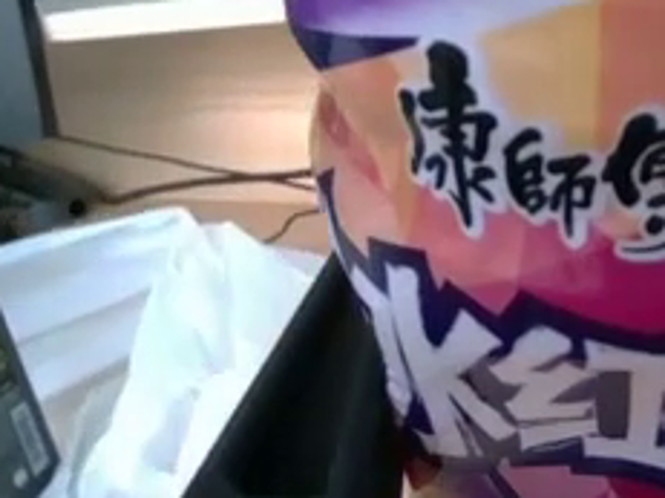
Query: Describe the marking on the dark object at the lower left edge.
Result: a small barcode-like label
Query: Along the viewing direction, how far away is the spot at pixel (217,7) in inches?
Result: 22.9
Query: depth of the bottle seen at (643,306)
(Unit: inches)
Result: 2.8
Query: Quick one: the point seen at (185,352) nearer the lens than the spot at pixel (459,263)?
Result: nope
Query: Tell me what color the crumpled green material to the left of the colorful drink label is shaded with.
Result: It's white, not green.
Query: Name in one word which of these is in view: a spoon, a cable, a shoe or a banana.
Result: Cable
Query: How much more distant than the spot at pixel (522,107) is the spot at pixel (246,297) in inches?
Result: 13.1
